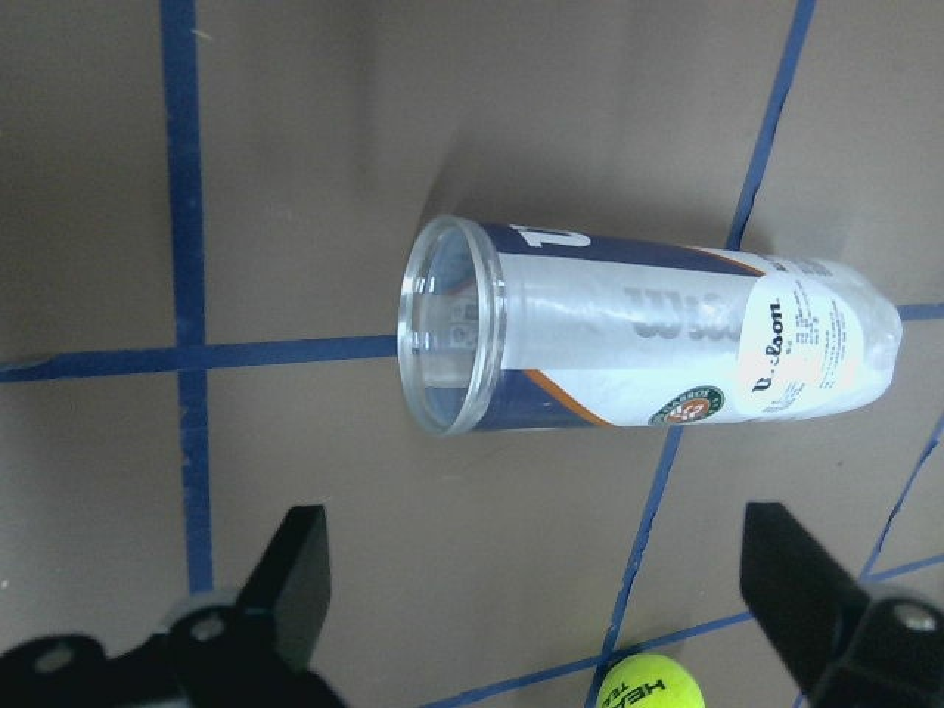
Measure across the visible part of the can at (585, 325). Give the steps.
Physical size ~ 21.5 cm
Edge pixels: (397, 325), (900, 325)
Size in the image = 900 - 397 = 503 px
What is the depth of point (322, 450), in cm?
29.0
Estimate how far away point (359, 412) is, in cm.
28.8
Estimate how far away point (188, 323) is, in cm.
24.4
